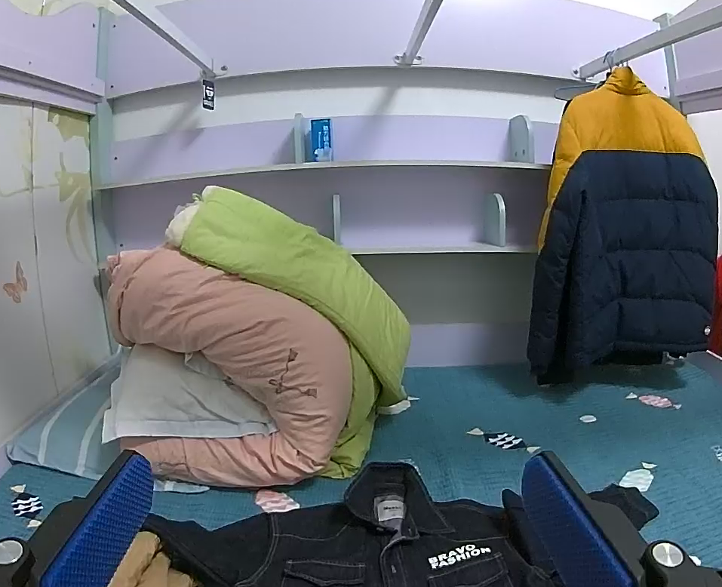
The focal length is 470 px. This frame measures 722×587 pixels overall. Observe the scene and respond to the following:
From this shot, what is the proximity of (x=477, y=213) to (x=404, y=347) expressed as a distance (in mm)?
481

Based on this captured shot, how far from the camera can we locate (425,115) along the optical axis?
1.293 metres

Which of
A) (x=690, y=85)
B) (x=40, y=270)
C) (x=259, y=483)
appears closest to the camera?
(x=259, y=483)

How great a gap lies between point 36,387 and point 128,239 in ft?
1.877

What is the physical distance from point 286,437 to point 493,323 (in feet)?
2.774

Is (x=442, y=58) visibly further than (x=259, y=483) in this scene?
Yes

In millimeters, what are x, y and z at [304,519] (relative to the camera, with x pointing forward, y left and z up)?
(730, 96, -391)

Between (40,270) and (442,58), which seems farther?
(442,58)

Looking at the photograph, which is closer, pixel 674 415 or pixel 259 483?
pixel 259 483

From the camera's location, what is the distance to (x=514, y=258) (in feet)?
4.539

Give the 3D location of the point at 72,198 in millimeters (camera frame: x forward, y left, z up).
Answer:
(1129, 827, 290)

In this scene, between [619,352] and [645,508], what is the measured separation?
565 mm

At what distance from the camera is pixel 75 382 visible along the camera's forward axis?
1.109 m

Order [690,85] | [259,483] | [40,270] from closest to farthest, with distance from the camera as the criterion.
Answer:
[259,483] → [40,270] → [690,85]

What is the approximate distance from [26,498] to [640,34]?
2.158 metres

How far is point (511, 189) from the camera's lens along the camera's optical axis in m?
1.286

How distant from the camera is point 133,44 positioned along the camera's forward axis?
1187 millimetres

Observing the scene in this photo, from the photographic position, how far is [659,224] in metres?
1.012

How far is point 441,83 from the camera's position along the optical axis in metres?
1.286

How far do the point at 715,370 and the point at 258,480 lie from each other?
135.8 centimetres

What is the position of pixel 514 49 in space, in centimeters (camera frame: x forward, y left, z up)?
(122.2, -47.3, 75.1)

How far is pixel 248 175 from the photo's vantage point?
1.272m

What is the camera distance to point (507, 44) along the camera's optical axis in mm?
1219
